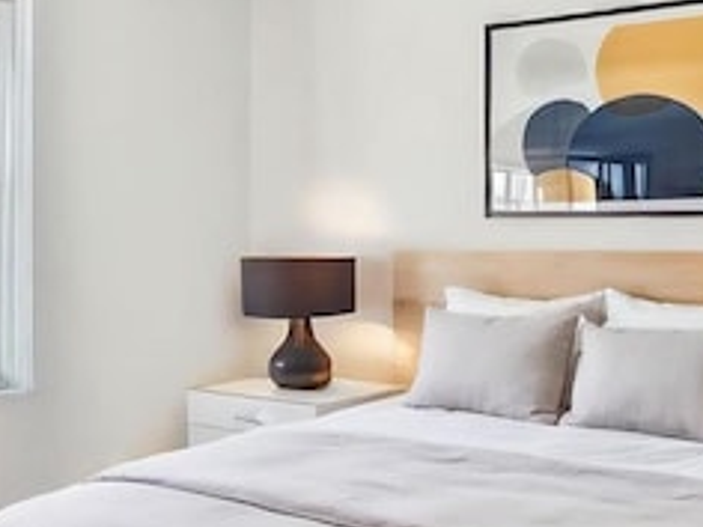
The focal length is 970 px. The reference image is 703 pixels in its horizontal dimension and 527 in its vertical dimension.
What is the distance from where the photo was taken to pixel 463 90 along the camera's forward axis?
165 inches

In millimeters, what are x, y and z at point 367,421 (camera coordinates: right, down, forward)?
(62, 532, 3300)

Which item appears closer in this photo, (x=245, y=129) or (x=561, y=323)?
(x=561, y=323)

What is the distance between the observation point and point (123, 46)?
13.8 ft

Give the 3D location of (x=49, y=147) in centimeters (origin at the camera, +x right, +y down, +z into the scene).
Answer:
(-120, -47, 392)

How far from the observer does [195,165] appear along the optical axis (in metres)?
4.56

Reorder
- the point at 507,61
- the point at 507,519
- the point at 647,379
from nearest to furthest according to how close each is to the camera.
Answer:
the point at 507,519, the point at 647,379, the point at 507,61

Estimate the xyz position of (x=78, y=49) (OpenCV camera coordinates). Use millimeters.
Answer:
(-1113, -887, 4018)

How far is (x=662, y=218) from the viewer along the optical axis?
371 cm

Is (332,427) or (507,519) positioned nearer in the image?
(507,519)

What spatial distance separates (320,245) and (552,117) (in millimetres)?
1319

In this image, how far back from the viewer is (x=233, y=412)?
4.22 m

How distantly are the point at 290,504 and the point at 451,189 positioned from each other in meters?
2.19

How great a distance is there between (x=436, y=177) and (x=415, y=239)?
0.99 ft

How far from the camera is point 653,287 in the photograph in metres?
3.64

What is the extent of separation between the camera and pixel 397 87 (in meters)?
4.40

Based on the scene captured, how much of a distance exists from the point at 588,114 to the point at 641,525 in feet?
6.96

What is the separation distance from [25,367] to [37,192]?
691 mm

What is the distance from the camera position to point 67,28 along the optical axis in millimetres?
3970

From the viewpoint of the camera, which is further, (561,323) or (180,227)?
(180,227)

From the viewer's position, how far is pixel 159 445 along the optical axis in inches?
173

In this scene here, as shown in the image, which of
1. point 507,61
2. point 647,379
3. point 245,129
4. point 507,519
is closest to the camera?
point 507,519

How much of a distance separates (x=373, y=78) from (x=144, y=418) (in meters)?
1.84
